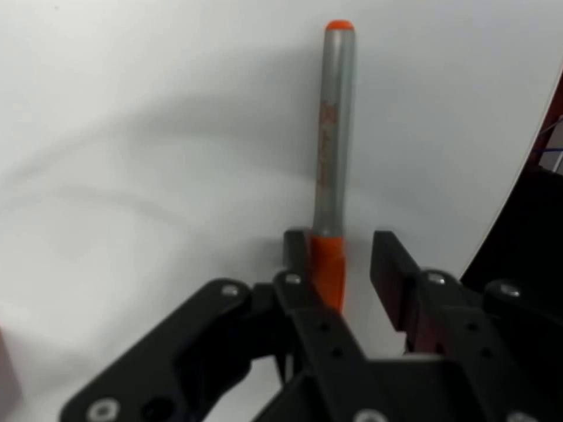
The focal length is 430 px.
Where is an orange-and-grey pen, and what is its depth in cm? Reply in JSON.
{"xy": [339, 56], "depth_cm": 14.7}
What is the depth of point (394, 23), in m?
0.15
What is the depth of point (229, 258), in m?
0.17
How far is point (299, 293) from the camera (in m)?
0.12
